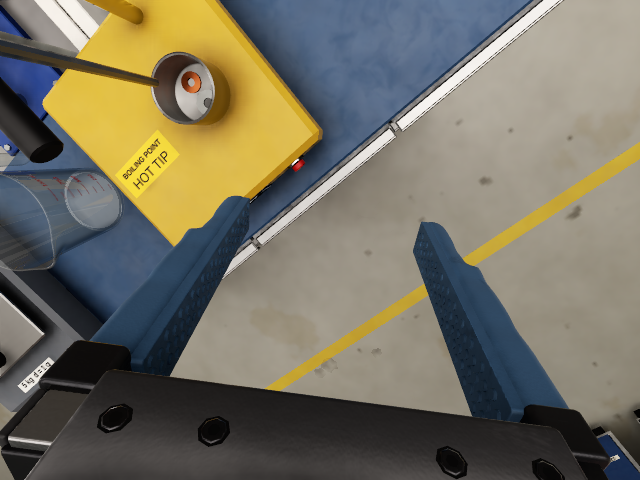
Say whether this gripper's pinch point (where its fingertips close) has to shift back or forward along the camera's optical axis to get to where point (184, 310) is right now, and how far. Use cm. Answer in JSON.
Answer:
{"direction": "back", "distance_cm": 7.3}

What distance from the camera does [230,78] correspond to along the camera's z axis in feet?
1.344

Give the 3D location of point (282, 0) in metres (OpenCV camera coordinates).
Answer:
(-0.047, -0.298, 0.432)

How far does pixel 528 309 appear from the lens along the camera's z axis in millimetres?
1591

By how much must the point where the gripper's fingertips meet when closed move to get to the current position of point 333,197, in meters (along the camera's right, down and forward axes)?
(0.054, -0.182, 1.377)

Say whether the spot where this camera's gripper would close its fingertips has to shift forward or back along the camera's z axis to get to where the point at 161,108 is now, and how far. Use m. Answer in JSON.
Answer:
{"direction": "forward", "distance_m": 0.213}

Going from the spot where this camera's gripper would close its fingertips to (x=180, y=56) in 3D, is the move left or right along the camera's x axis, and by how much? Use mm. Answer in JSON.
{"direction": "left", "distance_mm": 155}

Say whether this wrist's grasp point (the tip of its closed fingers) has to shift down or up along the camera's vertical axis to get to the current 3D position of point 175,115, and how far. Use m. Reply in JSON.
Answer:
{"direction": "up", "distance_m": 0.135}

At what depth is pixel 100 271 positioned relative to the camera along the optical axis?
0.581 m

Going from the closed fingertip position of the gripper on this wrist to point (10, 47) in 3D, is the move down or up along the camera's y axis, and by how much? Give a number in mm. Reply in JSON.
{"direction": "up", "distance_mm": 96}

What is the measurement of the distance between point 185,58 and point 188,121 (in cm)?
6.5

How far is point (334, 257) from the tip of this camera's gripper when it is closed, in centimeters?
146.4

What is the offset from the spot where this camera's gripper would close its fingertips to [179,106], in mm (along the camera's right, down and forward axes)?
(-177, -155, 254)

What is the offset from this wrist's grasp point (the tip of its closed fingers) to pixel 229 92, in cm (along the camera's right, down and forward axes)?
(-11.3, -16.6, 24.0)

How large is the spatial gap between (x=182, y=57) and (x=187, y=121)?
0.215 ft

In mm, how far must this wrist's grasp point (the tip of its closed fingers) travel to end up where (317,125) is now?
312

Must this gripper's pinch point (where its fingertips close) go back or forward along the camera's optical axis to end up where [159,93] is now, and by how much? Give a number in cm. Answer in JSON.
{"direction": "forward", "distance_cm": 21.8}

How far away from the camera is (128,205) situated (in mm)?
539

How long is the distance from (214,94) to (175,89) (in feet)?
0.271

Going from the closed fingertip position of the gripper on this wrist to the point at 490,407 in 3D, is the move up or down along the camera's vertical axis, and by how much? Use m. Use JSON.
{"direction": "down", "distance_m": 0.048}
